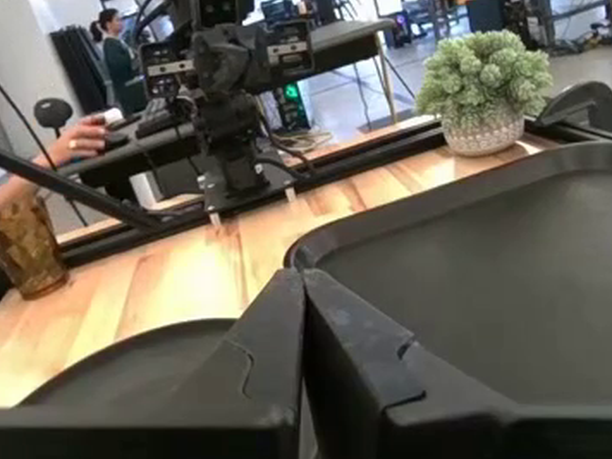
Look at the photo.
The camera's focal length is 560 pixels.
Q: Should the hand be moved left or right to match up with the tray at (590, 274)? Answer in a sentence.
A: To bring the tool in line with the tray at (590, 274), nudge it right.
Q: how far ahead of the gripper tips is the tray at (590, 274) along its axis
I need it in m. Roughly is fine. Answer in a sentence.
A: The approach depth from the fingertips to the tray at (590, 274) is about 0.26 m.
